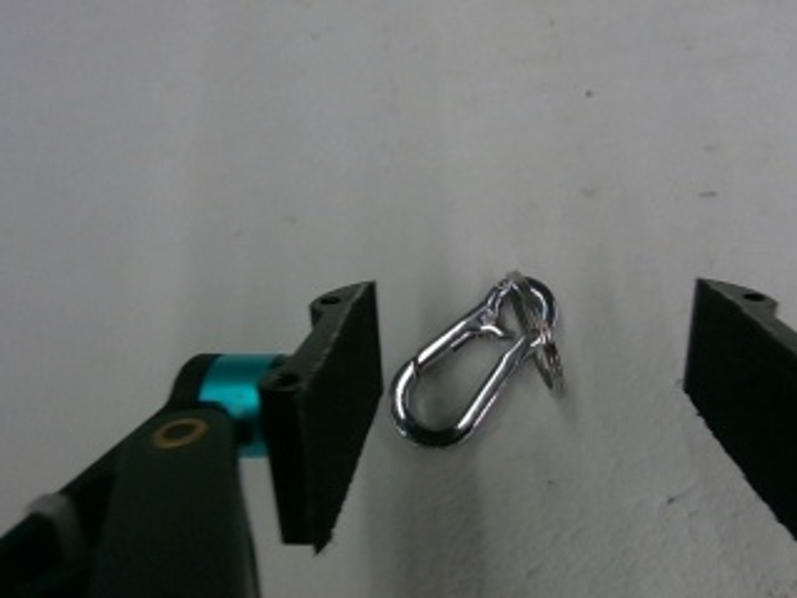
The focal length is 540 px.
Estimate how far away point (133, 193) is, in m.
0.15
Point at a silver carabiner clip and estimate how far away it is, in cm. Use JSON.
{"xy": [519, 290], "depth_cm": 14.0}
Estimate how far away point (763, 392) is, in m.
0.08
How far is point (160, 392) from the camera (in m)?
0.13
